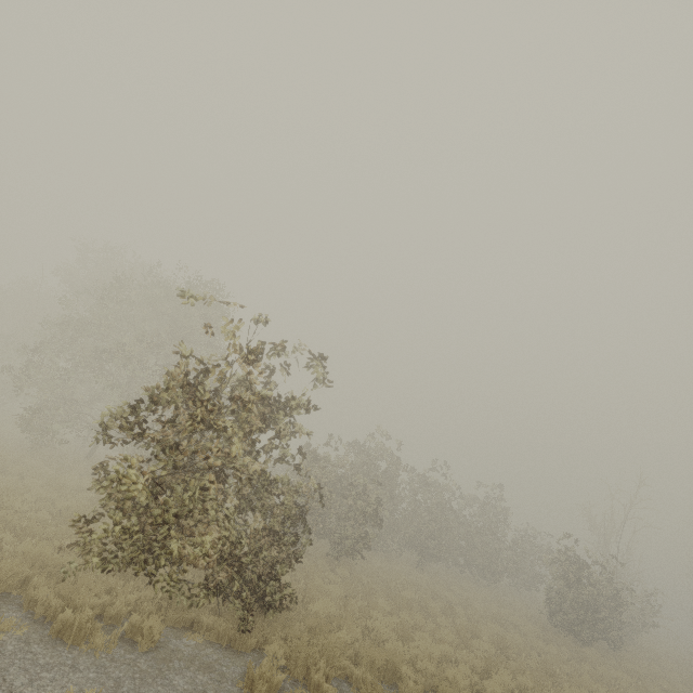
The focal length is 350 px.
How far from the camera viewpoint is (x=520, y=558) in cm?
2419

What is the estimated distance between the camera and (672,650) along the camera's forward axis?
24.1 metres

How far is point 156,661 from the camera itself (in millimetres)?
5883

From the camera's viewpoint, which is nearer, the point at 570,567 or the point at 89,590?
the point at 89,590

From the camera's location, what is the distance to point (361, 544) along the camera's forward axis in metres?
15.9

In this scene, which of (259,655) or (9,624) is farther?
(259,655)

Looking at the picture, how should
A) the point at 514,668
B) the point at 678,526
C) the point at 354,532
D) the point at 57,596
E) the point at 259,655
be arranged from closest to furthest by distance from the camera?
the point at 57,596 < the point at 259,655 < the point at 514,668 < the point at 354,532 < the point at 678,526

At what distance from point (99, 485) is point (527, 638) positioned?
59.0ft

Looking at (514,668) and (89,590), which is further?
(514,668)

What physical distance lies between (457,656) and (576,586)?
1151 cm

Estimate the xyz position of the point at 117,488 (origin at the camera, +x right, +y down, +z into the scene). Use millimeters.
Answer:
(-3524, 2191, 5332)

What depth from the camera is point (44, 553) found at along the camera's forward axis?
23.3ft

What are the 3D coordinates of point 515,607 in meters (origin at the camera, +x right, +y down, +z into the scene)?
(10.16, 15.67, 20.77)

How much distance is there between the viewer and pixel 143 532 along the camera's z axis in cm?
578

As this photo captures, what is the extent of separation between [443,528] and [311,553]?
10976mm

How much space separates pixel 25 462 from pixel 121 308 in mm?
8919

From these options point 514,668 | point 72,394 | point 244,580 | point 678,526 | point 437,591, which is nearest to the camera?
point 244,580

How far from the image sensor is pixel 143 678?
5398 millimetres

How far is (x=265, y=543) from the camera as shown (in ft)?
26.1

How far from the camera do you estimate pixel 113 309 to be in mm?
18609

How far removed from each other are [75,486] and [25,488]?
303 cm
